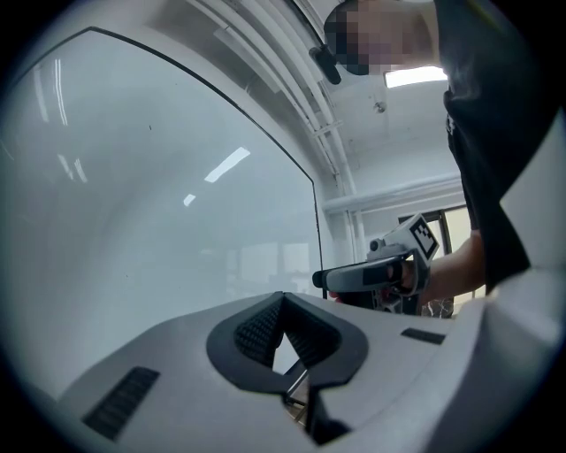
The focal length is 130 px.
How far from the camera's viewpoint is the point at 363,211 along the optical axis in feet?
6.98

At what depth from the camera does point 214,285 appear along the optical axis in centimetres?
22.5

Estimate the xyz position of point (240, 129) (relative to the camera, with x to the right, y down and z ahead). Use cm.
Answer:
(-13.0, -30.1, 35.1)

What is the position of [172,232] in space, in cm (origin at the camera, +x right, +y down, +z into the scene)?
(-17.8, 0.9, 18.1)

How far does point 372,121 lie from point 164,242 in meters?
3.00

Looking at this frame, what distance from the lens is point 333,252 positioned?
225.4 cm

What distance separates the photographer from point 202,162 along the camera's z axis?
0.24 metres

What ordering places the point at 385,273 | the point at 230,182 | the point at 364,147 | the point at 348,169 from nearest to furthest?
the point at 385,273 → the point at 230,182 → the point at 348,169 → the point at 364,147

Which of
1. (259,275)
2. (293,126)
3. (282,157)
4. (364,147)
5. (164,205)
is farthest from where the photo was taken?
(364,147)

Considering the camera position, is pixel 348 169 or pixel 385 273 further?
pixel 348 169

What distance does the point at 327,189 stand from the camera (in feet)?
7.90

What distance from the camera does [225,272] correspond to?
9.90 inches

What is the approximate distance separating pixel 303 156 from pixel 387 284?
1.98 m

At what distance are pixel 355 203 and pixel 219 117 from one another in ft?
6.51

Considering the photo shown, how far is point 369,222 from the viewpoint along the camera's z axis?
2.04m

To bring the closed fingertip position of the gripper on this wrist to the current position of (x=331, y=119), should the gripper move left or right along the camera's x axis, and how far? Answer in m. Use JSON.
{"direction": "right", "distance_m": 0.573}

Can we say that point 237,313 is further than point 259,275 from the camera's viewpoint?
No

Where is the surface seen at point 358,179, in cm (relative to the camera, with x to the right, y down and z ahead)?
(132.3, -83.0, 208.7)

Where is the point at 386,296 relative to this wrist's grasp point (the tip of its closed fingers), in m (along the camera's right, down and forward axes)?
(0.135, 0.045, 0.036)

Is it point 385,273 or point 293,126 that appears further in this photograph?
point 293,126

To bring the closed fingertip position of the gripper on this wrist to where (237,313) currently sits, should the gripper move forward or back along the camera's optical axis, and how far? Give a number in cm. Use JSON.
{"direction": "back", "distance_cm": 4.4}

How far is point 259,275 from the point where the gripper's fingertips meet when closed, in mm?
240

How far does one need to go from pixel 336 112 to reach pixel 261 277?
2.35 meters

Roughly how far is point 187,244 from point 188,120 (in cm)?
27.0

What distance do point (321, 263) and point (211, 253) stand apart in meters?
0.62

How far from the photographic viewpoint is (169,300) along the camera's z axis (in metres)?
0.15

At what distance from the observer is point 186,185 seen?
208 mm
